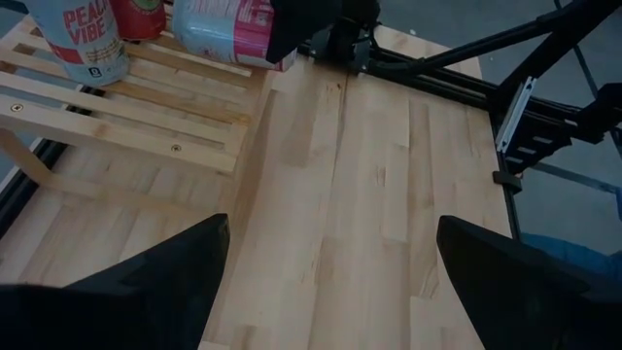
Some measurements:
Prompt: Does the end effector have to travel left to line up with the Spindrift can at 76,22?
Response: yes

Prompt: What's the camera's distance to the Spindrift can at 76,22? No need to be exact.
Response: roughly 0.25 metres

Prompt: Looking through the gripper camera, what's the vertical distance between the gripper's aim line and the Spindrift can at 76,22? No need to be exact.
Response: up: 0.09 metres

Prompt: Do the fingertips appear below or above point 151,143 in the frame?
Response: below

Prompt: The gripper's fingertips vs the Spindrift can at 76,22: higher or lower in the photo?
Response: lower

